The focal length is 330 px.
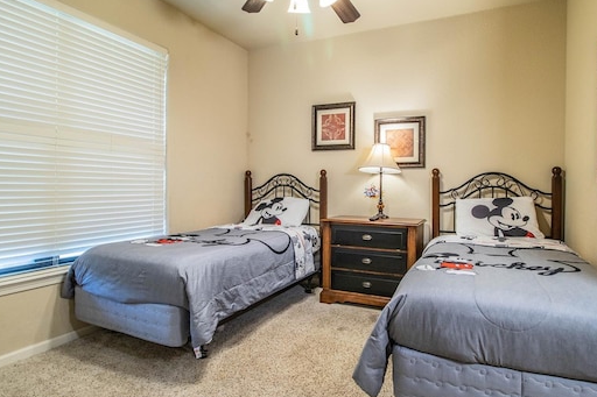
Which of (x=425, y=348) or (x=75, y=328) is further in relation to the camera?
(x=75, y=328)

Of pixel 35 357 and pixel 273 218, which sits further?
pixel 273 218

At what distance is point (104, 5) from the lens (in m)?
2.59

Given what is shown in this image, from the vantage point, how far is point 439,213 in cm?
305

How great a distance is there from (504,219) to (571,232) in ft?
1.53

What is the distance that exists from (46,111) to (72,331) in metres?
1.49

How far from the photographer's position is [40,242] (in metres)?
2.30

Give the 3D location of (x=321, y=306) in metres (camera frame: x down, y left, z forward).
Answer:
(0.95, -0.21, 2.91)

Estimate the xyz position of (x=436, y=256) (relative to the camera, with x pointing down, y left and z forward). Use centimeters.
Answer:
(35, -84, 195)

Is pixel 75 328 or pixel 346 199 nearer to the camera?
pixel 75 328

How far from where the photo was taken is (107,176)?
266 centimetres

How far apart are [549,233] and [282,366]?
7.97 ft

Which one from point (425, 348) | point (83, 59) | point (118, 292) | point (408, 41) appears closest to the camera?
point (425, 348)

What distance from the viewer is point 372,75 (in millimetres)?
3373

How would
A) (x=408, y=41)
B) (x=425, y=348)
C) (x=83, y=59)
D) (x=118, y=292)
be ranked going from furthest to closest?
(x=408, y=41) > (x=83, y=59) > (x=118, y=292) > (x=425, y=348)

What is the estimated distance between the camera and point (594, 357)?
3.31 feet

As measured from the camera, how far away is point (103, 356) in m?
2.15

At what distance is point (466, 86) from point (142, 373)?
130 inches

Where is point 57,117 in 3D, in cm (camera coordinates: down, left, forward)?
(-54, 159, 236)

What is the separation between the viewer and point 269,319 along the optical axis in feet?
8.73

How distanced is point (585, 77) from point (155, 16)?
11.1 feet

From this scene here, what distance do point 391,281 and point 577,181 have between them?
1574mm

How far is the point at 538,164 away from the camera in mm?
2712
